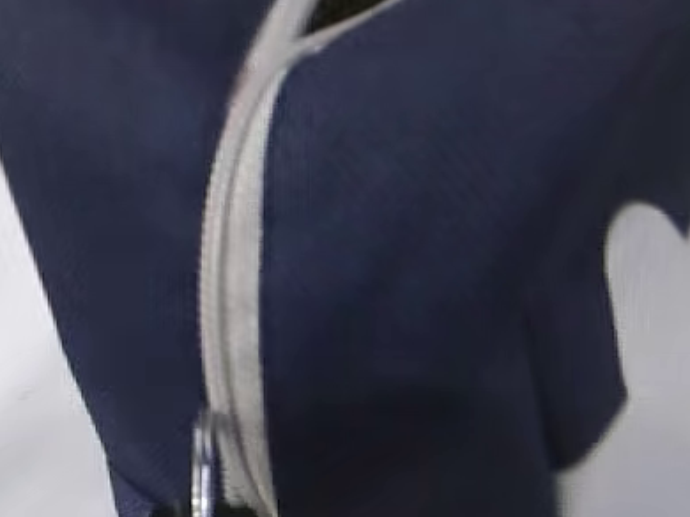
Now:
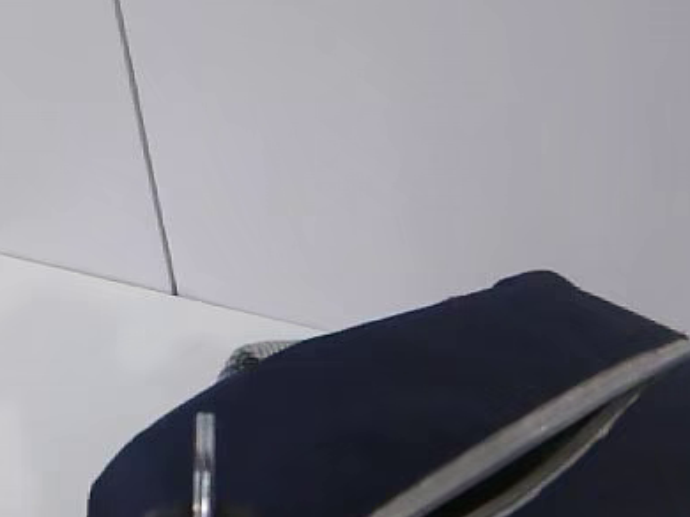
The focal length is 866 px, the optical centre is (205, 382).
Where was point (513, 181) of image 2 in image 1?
out of view
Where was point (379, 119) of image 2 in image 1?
out of view
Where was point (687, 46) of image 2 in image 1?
out of view
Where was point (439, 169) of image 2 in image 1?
out of view
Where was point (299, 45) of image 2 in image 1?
out of view
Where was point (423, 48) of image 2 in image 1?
out of view
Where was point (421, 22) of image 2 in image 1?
out of view
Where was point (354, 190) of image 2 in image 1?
out of view
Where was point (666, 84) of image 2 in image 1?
out of view
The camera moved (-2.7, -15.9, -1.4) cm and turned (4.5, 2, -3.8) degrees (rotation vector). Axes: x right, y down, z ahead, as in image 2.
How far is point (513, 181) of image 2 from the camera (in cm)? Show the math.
In image 1: out of view, so can't triangulate
Depth by eye ≈ 52.0 cm
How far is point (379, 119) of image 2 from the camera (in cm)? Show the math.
In image 1: out of view, so can't triangulate
Depth by eye ≈ 54.4 cm
